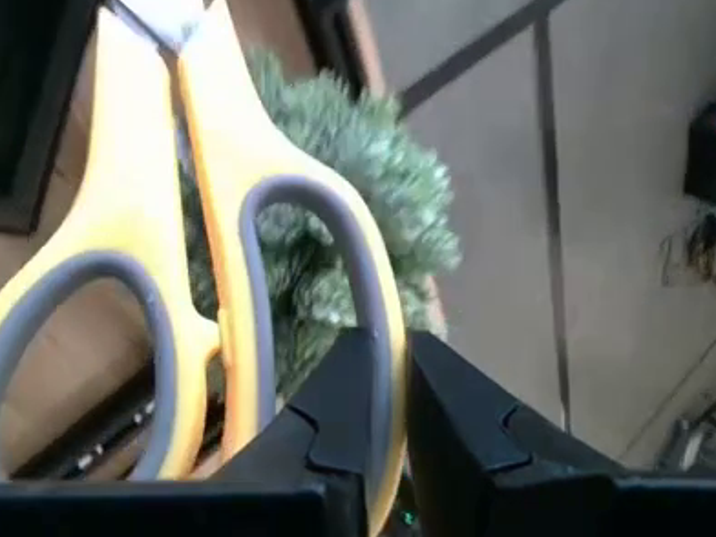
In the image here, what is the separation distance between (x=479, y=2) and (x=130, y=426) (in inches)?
61.78

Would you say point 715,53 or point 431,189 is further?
point 715,53

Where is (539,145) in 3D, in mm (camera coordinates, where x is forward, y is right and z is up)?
(2004, 605, 414)

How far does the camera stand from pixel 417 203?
243 millimetres

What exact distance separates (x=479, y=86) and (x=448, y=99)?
0.130m

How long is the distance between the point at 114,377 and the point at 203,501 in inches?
12.05

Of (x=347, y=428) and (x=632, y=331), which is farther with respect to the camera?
(x=632, y=331)

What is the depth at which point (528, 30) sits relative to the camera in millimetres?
1751

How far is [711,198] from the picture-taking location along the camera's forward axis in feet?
9.621

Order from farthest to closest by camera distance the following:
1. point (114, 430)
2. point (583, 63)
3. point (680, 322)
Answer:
1. point (680, 322)
2. point (583, 63)
3. point (114, 430)

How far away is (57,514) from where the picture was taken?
0.034 metres

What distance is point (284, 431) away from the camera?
67 millimetres

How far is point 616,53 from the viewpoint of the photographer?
6.903 ft

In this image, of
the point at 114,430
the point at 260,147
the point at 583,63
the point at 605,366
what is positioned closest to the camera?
the point at 260,147

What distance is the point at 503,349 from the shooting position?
2365 millimetres

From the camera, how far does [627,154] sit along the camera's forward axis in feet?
7.981

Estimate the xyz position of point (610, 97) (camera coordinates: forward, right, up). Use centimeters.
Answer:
(219.5, 92.4, 62.7)

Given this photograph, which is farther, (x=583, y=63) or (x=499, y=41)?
(x=583, y=63)

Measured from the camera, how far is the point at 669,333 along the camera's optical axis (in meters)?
3.572

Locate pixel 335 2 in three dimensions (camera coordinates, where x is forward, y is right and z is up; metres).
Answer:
(0.282, -0.011, 0.128)

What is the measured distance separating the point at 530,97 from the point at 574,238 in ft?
2.440

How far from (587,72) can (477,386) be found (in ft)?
7.213

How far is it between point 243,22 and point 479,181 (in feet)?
5.421
